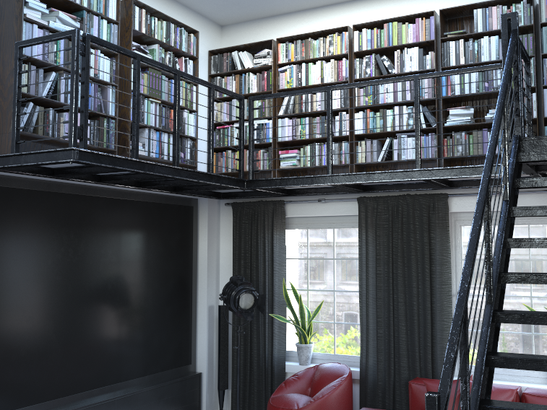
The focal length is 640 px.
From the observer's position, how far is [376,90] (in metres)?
6.40

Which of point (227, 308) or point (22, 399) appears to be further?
point (227, 308)

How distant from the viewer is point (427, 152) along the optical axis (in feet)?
20.0

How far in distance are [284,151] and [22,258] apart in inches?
113

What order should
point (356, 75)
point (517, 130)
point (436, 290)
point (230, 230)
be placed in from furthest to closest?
point (230, 230)
point (356, 75)
point (436, 290)
point (517, 130)

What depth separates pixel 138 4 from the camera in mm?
6033

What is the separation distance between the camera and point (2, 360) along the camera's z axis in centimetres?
506

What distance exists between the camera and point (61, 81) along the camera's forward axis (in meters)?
5.16

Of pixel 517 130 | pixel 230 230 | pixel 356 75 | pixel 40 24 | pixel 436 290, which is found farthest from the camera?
pixel 230 230

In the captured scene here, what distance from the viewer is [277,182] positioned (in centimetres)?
614

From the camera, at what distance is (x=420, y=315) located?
245 inches

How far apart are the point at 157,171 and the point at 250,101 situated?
5.14 ft

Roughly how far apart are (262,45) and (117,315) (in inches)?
131

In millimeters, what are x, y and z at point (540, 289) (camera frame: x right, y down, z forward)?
(2483, 784, 5917)

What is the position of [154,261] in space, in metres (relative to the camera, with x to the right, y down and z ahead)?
(-1.23, 0.59, 6.67)

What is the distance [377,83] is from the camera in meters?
5.69

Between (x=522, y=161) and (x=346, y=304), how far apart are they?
3.38 m

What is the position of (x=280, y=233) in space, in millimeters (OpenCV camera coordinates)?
(80, 312, 7020)

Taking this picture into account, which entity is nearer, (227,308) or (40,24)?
(40,24)

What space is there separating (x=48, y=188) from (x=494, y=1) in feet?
14.3

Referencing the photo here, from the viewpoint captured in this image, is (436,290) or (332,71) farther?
(332,71)

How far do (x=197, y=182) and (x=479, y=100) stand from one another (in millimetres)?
2828

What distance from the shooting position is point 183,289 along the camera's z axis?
7075 mm
